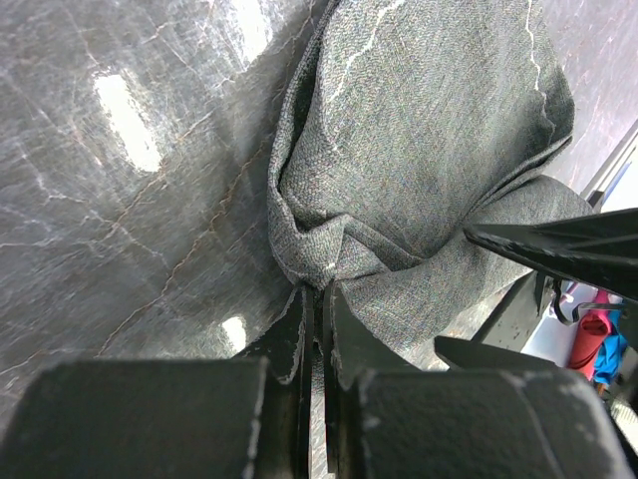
**Identify whichever of point (x=114, y=42) and point (x=612, y=95) lies farther from the camera.
Options: point (x=612, y=95) | point (x=114, y=42)**
point (x=612, y=95)

**Determine the additional camera distance of point (x=344, y=54) over point (x=16, y=65).
Options: 2.8 cm | 1.4 cm | 5.4 cm**
5.4 cm

**depth of point (x=268, y=181)
Options: 24.0 cm | 3.5 cm | 6.6 cm | 12.6 cm**
12.6 cm

**Length of the straight line joining point (x=609, y=99) and point (x=268, y=181)?
Options: 148.7 cm | 46.9 cm | 83.5 cm**
46.9 cm

**How much distance separates the camera from point (x=213, y=92)?
Options: 5.9 cm | 10.8 cm | 19.8 cm**
10.8 cm

